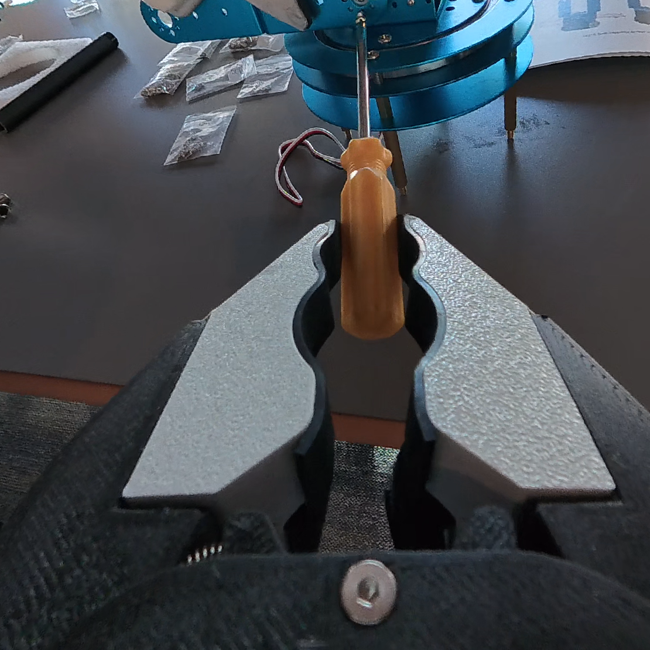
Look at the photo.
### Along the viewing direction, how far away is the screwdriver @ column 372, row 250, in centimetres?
13.4 centimetres.

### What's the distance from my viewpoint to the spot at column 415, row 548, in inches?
8.1 inches.

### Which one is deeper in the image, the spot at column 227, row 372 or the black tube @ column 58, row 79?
The black tube @ column 58, row 79.

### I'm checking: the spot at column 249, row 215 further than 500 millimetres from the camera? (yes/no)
No.

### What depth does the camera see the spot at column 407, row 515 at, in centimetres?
20.7 centimetres.

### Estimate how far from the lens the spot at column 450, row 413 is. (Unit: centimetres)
7.5 centimetres.

